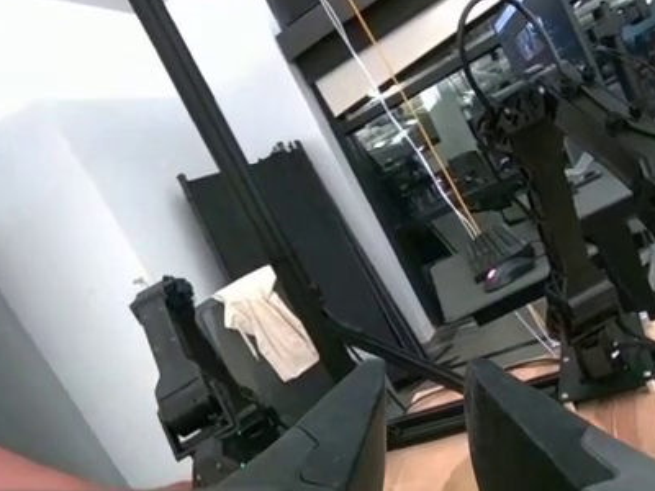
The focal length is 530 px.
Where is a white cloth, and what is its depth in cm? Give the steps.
Location: (261, 318)
Opposite edges: (239, 279), (293, 378)
Size in the image = √((293 - 239)² + (378 - 279)²) = 113 px
True size ≈ 43.8 cm
Depth = focal length · true size / size in the image = 530 · 43.8 / 113 = 205.4 cm
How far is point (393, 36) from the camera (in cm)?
336.4
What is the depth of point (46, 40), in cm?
307.0
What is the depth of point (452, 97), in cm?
341.4
